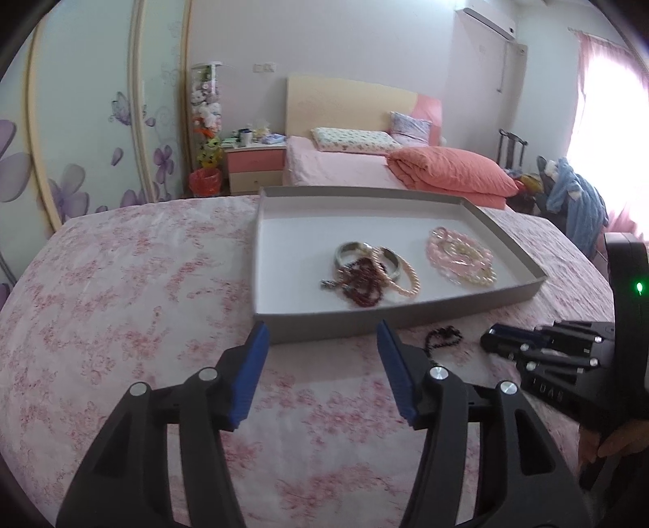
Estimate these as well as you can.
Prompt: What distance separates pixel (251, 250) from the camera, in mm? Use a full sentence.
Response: The depth of pixel (251, 250) is 255 mm.

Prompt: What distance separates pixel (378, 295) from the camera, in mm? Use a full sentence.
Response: The depth of pixel (378, 295) is 208 mm.

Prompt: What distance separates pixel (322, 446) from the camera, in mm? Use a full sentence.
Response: The depth of pixel (322, 446) is 118 mm.

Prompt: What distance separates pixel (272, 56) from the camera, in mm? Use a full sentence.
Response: The depth of pixel (272, 56) is 1463 mm.

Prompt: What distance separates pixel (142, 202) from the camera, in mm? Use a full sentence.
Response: The depth of pixel (142, 202) is 1145 mm.

